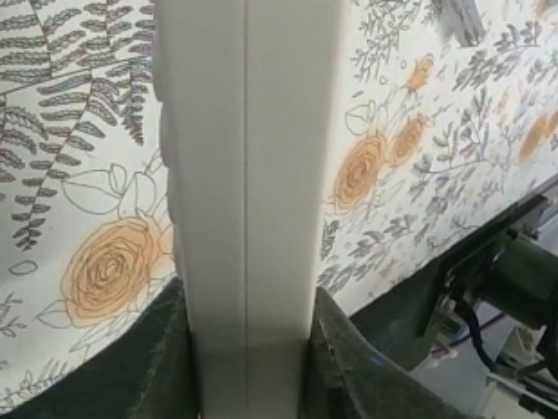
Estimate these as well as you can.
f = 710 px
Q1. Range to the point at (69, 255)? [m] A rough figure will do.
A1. around 0.21 metres

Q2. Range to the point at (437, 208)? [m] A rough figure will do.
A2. around 0.45 metres

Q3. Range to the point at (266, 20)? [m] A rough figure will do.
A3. around 0.07 metres

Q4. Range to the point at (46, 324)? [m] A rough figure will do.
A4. around 0.22 metres

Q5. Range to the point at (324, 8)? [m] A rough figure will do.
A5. around 0.07 metres

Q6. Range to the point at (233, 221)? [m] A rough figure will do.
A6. around 0.09 metres

